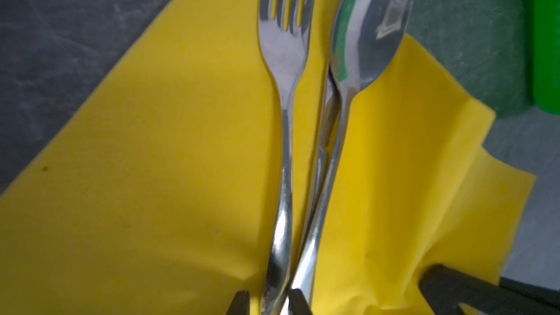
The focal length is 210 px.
<question>Counting pixel columns from the left edge, does the spoon seen at (370,22) sit in a higher-numbered column than the fork seen at (283,36)?
Options: yes | no</question>
<answer>yes</answer>
<question>Suppose the spoon seen at (370,22) gets towed away from the fork seen at (283,36). Which side of the spoon seen at (370,22) is at the back, left or right?
Options: right | left</question>
<answer>left</answer>
